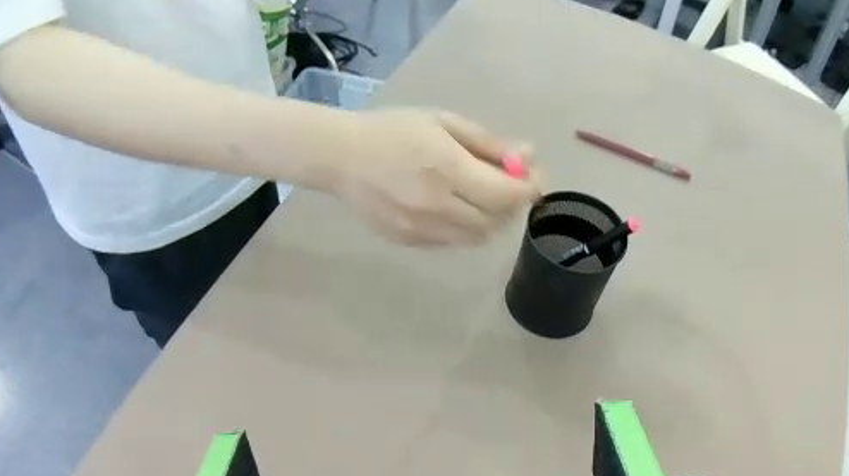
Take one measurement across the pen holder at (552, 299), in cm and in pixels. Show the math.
True size ~ 12.4 cm
Edges: (529, 329), (594, 200)
Size in the image = sqrt((594 - 529)**2 + (329 - 200)**2) = 144 px
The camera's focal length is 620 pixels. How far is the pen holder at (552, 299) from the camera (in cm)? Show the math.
Depth = focal length * true size / size in the image = 620 * 12.4 / 144 = 53.4 cm
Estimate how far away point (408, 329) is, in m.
0.535
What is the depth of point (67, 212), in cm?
63.2
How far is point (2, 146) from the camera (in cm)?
201.7
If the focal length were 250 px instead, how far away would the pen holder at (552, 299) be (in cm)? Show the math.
Depth = focal length * true size / size in the image = 250 * 12.4 / 144 = 21.5 cm
